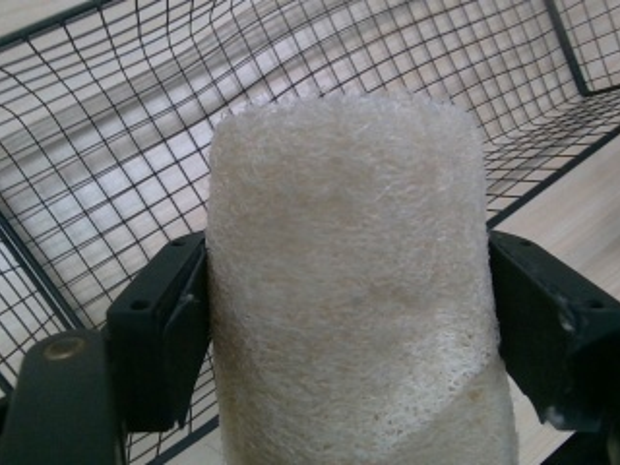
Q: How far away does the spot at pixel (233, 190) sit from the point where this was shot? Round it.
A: Approximately 8 centimetres
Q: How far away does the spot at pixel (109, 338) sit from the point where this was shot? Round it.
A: Approximately 7 centimetres
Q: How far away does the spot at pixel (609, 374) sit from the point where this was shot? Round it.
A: Approximately 7 centimetres
